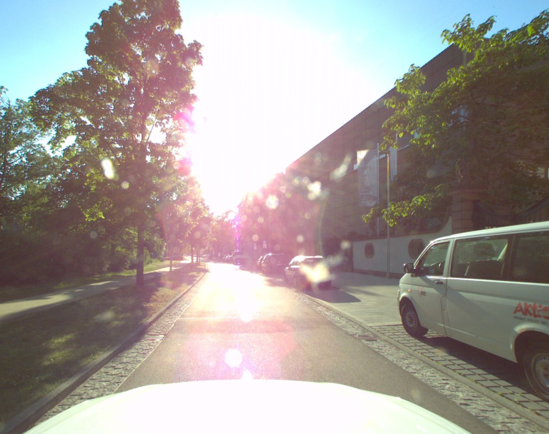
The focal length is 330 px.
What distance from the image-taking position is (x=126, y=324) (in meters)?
6.65

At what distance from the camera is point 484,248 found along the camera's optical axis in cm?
540

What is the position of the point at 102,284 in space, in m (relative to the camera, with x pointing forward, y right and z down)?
(13.97, -7.94, 3.03)

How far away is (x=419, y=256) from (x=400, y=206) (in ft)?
34.1

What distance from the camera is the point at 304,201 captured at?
4674 centimetres

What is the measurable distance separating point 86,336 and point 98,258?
611 inches

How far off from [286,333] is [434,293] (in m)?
2.73

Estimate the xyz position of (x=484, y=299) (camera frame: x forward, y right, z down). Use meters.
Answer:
(4.61, 2.74, 1.10)

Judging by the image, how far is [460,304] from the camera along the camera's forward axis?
506cm

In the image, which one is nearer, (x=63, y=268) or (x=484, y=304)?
(x=484, y=304)

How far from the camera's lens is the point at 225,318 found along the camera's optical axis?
25.9ft

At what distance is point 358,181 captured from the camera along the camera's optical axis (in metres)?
25.8

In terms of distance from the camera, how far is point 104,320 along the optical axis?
22.3 ft

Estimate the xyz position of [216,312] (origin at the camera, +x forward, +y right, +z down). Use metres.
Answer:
(8.69, -1.65, 2.60)

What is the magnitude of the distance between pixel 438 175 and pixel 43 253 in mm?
21617

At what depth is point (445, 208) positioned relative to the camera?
16.4 meters

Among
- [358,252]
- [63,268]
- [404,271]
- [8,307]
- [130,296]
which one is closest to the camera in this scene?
[404,271]

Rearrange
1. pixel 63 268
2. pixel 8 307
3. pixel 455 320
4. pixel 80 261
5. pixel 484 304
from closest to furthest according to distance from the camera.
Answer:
pixel 484 304, pixel 455 320, pixel 8 307, pixel 63 268, pixel 80 261

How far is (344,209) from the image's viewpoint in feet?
120

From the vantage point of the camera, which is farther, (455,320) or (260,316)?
(260,316)

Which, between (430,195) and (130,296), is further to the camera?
(430,195)

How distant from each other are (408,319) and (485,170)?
1523 centimetres

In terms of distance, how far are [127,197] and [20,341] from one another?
5.64 metres
